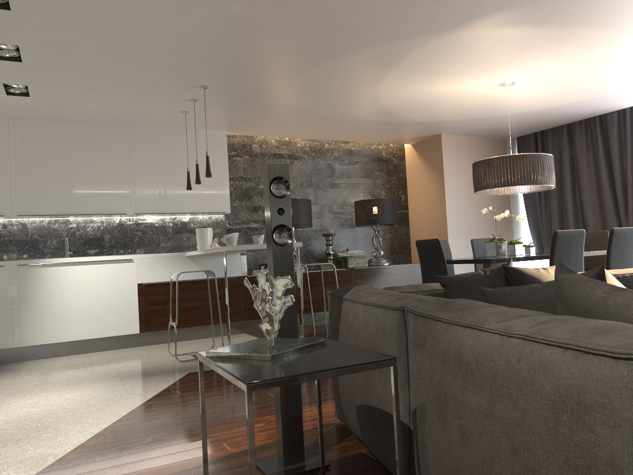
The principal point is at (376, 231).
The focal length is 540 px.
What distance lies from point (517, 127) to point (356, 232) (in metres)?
2.74

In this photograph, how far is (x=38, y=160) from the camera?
5812mm

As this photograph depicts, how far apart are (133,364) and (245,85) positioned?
2.73 m

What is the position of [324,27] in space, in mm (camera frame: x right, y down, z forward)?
(-371, -1464, 3893)

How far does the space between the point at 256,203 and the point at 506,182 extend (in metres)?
3.60

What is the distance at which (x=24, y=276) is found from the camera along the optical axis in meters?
5.39

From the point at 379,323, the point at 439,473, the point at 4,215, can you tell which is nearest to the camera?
the point at 439,473

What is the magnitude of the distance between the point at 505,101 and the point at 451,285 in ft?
13.0

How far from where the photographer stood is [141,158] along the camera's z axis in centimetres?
632

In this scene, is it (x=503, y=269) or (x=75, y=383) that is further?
(x=75, y=383)

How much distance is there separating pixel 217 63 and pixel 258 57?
354mm

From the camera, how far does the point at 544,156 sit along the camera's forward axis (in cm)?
517

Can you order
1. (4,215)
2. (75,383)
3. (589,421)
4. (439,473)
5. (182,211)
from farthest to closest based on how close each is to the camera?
(182,211) → (4,215) → (75,383) → (439,473) → (589,421)

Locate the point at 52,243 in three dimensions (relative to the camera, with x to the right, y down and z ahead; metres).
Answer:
(-3.64, 0.13, 6.11)

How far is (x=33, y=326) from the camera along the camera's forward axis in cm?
540

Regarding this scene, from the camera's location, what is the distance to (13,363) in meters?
5.26

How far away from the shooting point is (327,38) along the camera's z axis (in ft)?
13.4

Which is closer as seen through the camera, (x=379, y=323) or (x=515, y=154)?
(x=379, y=323)

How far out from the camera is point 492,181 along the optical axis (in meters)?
5.20

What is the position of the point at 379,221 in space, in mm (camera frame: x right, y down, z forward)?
(49, -153, 7557)

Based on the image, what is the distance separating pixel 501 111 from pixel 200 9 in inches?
162

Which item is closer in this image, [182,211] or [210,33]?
[210,33]

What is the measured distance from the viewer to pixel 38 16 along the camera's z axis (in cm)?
347
